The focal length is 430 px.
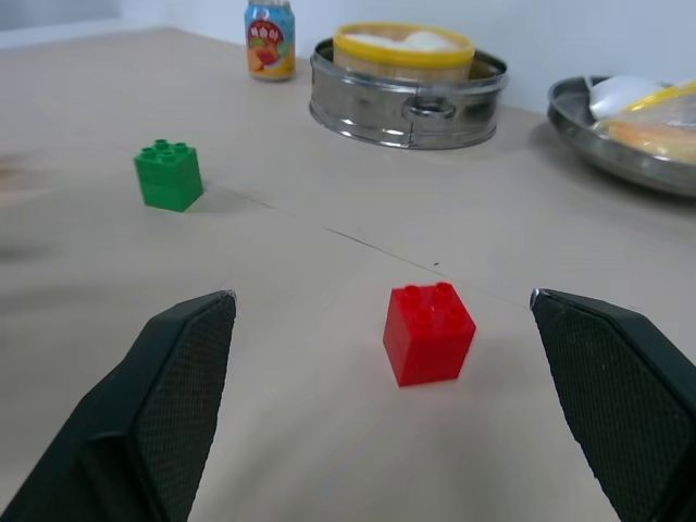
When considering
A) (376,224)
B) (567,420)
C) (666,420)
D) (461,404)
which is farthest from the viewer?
(376,224)

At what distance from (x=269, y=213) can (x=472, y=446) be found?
19.7 centimetres

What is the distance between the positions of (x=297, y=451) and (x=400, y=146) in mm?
307

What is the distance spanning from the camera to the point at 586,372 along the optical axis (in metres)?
0.08

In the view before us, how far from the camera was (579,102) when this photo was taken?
41.3 cm

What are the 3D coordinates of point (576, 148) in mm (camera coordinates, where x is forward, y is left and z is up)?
(357, -199, 95)

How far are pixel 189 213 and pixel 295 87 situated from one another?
0.994ft

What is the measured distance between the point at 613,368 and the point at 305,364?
0.469 ft

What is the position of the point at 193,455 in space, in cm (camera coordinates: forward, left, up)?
(7.2, 2.5, -3.3)

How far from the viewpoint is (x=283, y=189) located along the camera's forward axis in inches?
12.76

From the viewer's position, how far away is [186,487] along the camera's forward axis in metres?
0.07

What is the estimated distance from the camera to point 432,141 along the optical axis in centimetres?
40.6

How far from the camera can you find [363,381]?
191mm

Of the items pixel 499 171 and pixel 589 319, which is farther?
pixel 499 171

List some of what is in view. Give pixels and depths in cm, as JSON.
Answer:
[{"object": "drink can", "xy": [271, 40], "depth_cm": 51.8}]

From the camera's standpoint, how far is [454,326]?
172 millimetres

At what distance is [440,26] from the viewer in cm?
52.8

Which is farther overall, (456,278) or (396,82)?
(396,82)
